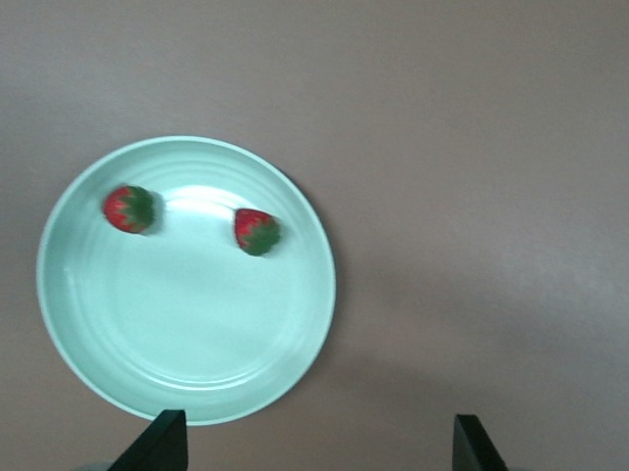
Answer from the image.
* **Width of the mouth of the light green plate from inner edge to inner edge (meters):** 0.19
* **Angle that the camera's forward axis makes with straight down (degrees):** 4
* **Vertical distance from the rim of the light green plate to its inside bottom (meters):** 0.02
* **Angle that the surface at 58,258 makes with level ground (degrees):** 49
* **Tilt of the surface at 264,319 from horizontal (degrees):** 4
